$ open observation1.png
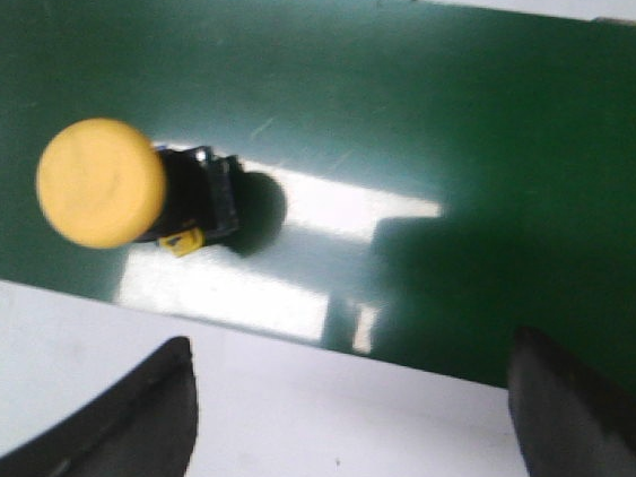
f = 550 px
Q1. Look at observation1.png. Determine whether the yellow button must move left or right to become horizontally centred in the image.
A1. right

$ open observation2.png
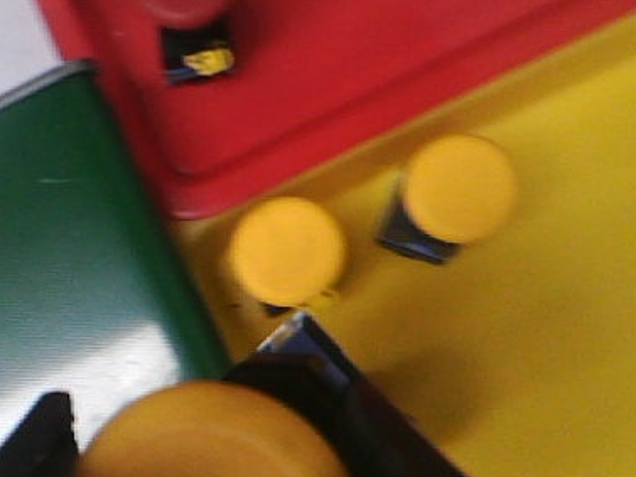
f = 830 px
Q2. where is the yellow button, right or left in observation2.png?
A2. right

